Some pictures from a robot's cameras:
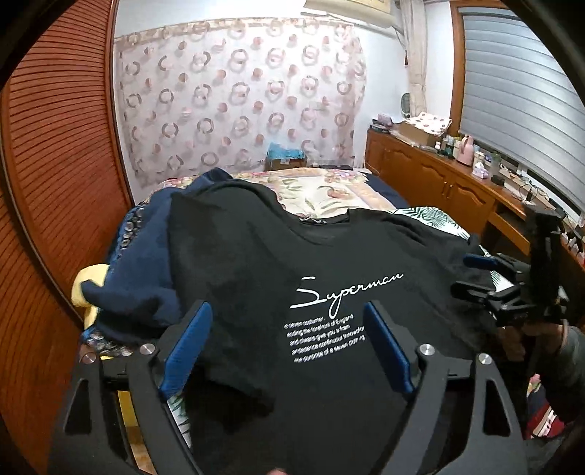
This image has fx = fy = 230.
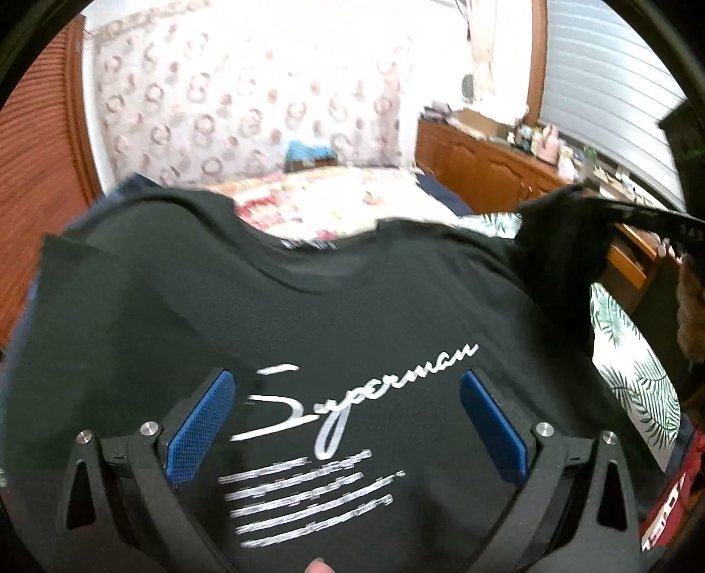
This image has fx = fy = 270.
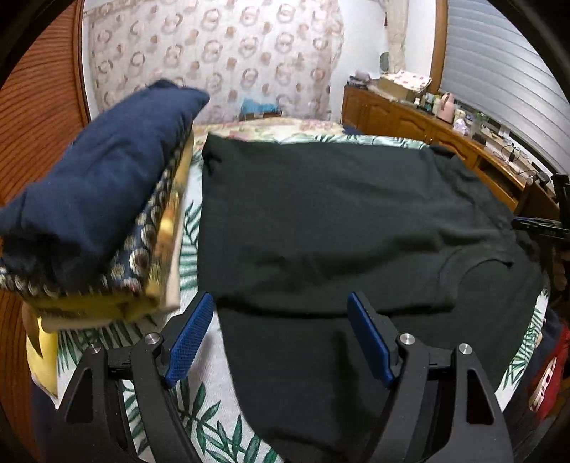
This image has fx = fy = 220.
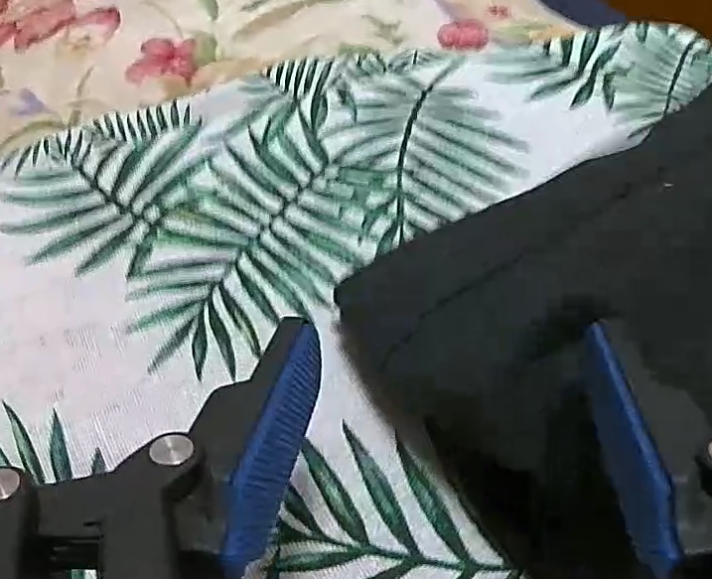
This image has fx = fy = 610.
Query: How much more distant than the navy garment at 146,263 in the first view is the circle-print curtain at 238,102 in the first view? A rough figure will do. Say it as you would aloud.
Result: Four feet
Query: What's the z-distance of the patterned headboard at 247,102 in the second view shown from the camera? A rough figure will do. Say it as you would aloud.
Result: Four feet
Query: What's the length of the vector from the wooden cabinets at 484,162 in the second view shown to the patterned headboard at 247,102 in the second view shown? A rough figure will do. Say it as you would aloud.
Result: Five feet
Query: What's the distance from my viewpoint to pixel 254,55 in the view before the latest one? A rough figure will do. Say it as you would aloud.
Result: Four feet
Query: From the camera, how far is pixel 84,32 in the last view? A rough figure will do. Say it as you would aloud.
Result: Two feet
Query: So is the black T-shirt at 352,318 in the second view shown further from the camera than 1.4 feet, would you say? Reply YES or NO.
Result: NO
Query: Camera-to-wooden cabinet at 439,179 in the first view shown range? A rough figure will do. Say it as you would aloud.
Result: Four feet
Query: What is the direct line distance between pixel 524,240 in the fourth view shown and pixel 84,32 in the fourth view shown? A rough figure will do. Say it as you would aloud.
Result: Two feet
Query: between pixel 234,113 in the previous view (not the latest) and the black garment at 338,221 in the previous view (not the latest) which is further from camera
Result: Pixel 234,113 in the previous view (not the latest)
